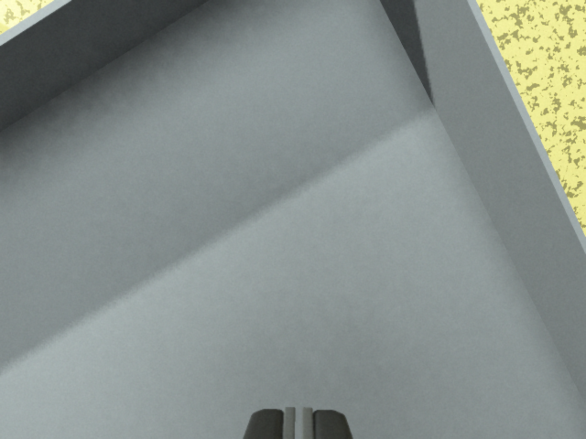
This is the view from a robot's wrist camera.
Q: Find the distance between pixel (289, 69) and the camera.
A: 16 centimetres
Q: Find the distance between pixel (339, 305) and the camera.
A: 18 centimetres
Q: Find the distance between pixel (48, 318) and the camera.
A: 17 centimetres
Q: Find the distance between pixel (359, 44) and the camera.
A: 16 centimetres
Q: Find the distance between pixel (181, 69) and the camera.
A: 16 centimetres
